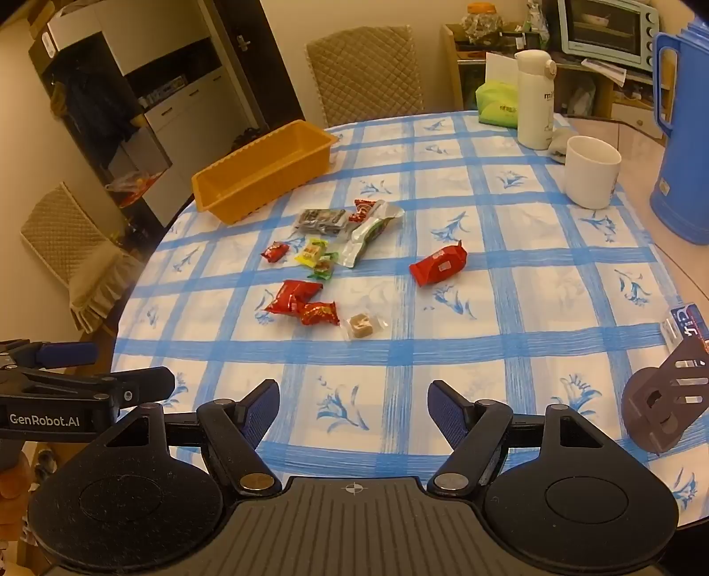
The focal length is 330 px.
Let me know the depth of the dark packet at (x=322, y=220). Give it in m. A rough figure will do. Approximately 0.46 metres
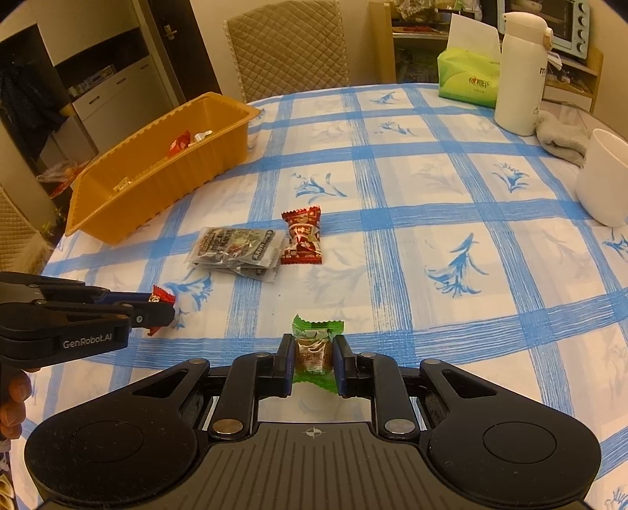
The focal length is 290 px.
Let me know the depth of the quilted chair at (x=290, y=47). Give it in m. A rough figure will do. Approximately 0.85 metres
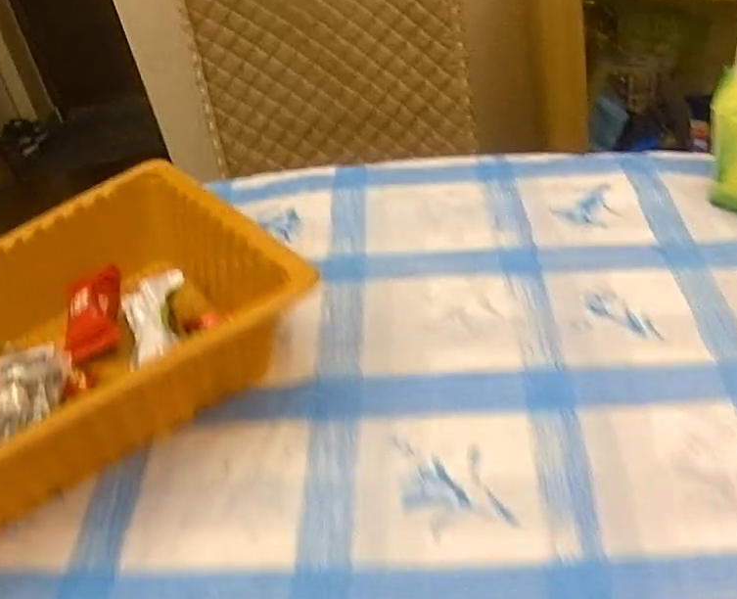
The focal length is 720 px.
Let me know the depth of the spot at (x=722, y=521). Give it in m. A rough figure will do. Approximately 0.29 metres
